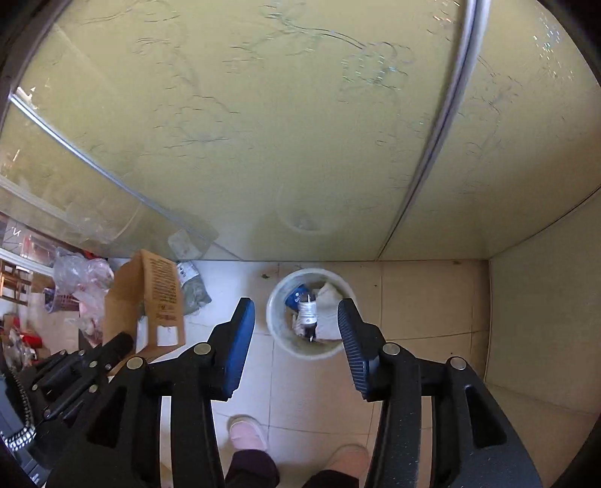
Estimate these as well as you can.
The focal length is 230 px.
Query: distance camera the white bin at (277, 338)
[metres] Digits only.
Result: 0.427
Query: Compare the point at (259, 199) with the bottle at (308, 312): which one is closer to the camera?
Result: point at (259, 199)
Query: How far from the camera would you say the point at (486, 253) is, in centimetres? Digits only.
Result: 38.1
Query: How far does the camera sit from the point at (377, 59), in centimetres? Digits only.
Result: 7.6
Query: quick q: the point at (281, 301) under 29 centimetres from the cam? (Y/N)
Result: N
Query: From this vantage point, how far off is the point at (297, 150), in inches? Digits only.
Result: 6.1
